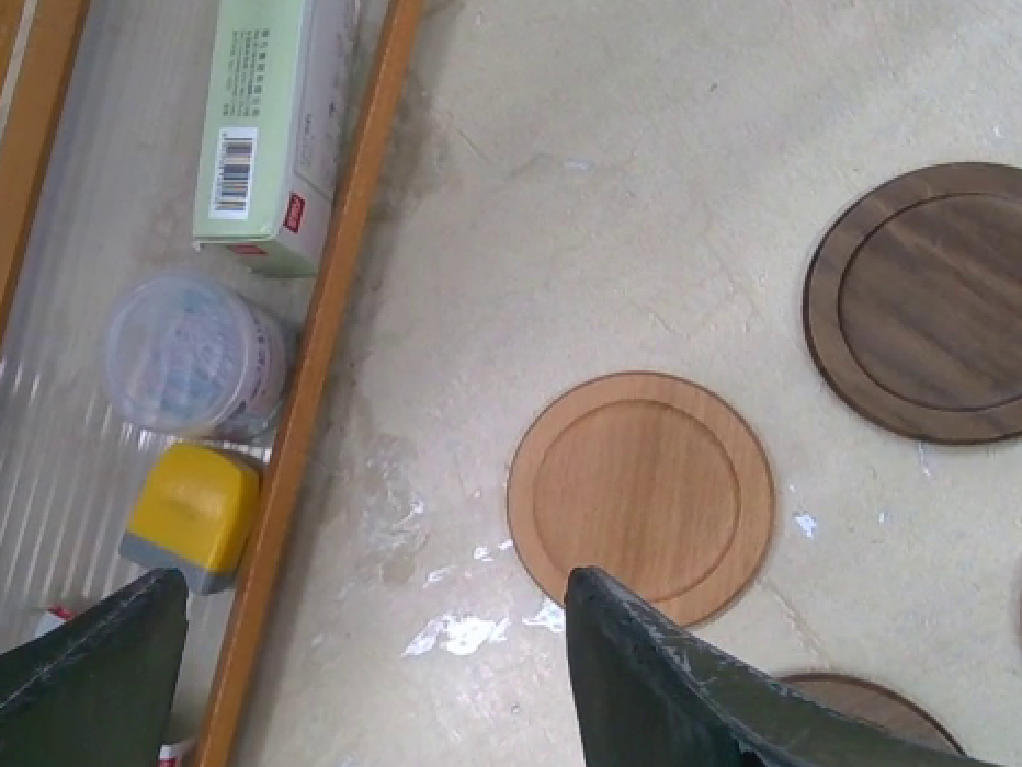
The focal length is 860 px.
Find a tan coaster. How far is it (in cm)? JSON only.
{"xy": [641, 478], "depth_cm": 29.4}
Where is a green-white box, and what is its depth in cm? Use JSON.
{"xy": [290, 7], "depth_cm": 29.3}
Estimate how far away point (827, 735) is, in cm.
7.6
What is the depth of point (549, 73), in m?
0.322
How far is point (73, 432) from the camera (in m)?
0.381
